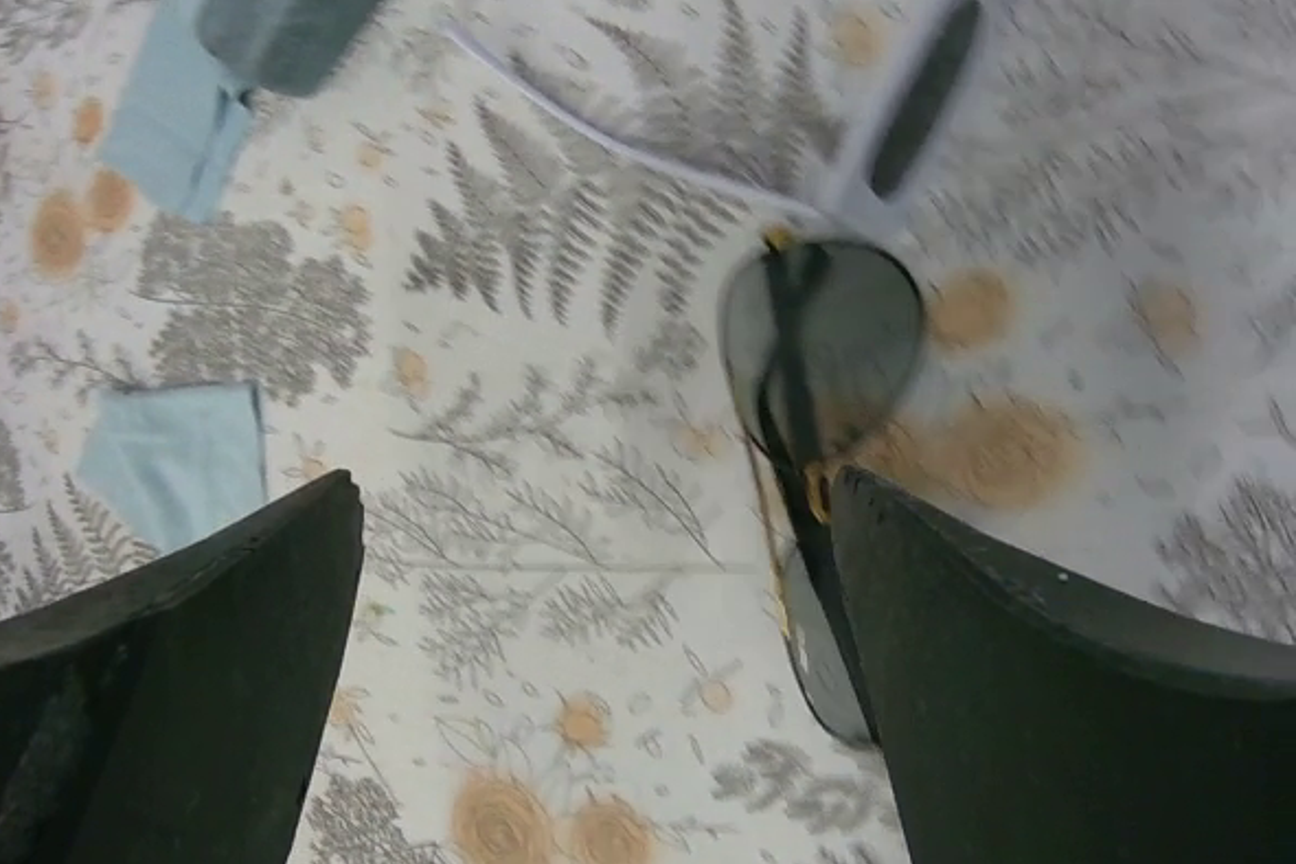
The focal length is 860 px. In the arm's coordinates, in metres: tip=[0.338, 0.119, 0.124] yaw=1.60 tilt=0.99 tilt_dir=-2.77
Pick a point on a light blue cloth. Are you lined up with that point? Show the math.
Light blue cloth: pixel (172, 455)
Going straight down, the gripper lands at: (768, 462)
Offset right in the picture ≈ -0.254 m
Offset up in the picture ≈ -0.002 m
Picture right, in the arm's axes = (cos(yaw), sin(yaw)) = (cos(1.60), sin(1.60)) = (-0.029, 1.000)
Picture up, in the arm's axes = (-sin(yaw), cos(yaw)) = (-1.000, -0.029)
Move = offset right * picture right + offset up * picture up = -0.254 * (-0.029, 1.000) + (-0.002) * (-1.000, -0.029) = (0.009, -0.254) m
Goal = tip + move = (0.338, 0.119) + (0.009, -0.254) = (0.347, -0.135) m
Distance to move = sqrt(0.009^2 + (-0.254)^2) = 0.254 m
Lined up (within 0.02 m)? 0.254 >= 0.02, so no
